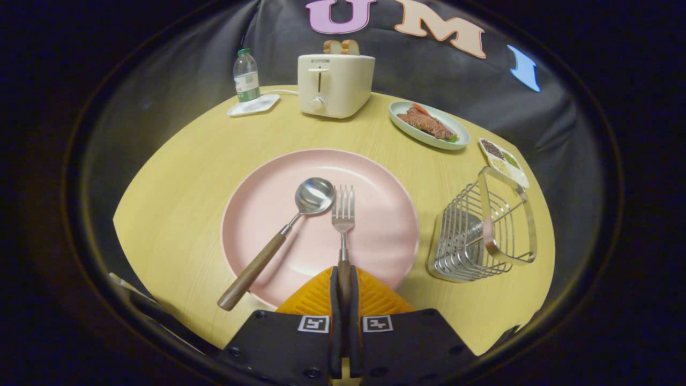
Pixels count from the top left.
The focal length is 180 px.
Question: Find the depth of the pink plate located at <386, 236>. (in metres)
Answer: Maybe 0.183 metres.

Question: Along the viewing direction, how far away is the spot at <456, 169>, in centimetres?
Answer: The depth is 27.6 centimetres.

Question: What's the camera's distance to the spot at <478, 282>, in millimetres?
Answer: Close to 157 millimetres.

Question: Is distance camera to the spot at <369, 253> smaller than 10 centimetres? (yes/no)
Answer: no

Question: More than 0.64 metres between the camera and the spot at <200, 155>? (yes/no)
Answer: no

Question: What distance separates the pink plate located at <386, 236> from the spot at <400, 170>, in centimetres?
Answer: Approximately 13.0 centimetres.

